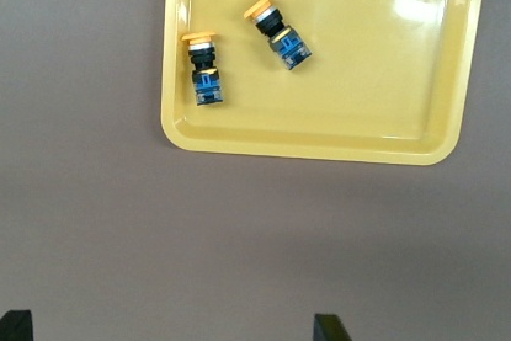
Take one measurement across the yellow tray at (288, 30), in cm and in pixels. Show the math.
Actual span ≈ 33.5 cm
Endpoints: (165, 23), (473, 41)
Span in pixels = √((473 - 165)² + (41 - 23)²) = 309 px
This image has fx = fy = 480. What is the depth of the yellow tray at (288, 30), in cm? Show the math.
Depth = focal length × actual span / span in pixels = 480 × 33.5 / 309 = 52.0 cm
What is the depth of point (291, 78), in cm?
54.9
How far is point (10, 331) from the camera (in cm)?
13.4
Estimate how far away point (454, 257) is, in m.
0.579
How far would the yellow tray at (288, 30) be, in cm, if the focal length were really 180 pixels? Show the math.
Depth = focal length × actual span / span in pixels = 180 × 33.5 / 309 = 19.5 cm
